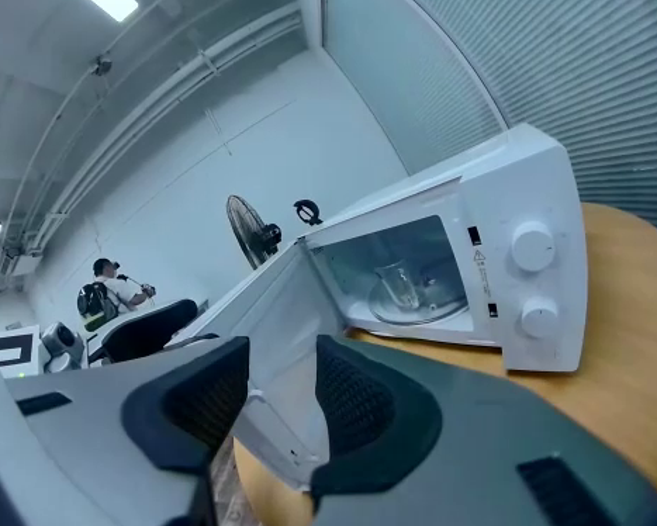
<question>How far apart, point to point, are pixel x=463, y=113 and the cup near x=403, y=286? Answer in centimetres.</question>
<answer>Looks like 96.4 centimetres.</answer>
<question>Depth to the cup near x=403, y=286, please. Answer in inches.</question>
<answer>It's 15.1 inches away.</answer>
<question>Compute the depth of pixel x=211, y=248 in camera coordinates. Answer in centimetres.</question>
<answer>Roughly 201.7 centimetres.</answer>
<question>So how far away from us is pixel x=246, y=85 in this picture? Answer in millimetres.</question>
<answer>Looks like 1630 millimetres.</answer>
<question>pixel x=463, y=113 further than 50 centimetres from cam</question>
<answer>Yes</answer>
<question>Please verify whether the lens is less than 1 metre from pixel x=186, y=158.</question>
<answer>No</answer>
